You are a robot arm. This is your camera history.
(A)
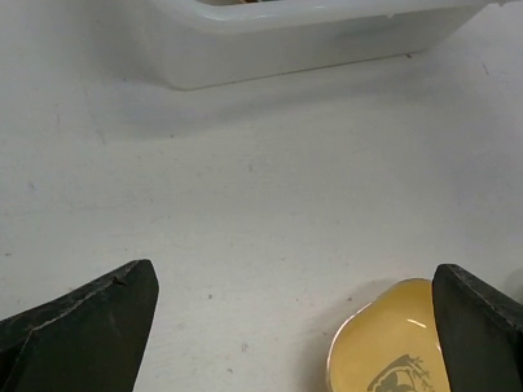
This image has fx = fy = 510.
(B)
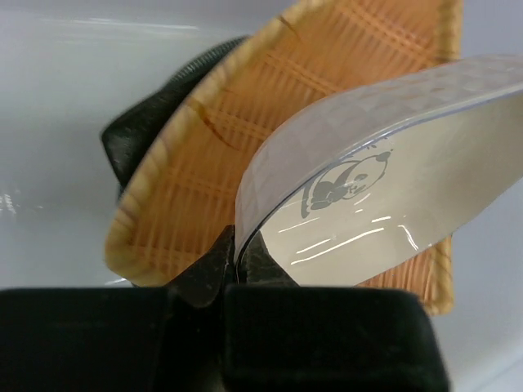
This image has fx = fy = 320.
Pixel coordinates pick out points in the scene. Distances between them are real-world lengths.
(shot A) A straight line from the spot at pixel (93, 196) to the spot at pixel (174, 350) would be 5.0 inches long.
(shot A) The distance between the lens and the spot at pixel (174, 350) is 14.0 inches.
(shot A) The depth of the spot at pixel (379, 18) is 17.1 inches.
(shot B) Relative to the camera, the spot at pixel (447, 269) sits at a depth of 8.7 inches.
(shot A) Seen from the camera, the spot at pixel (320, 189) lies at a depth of 17.6 inches.
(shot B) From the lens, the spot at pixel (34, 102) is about 7.5 inches away.
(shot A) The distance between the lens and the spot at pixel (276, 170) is 17.5 inches.
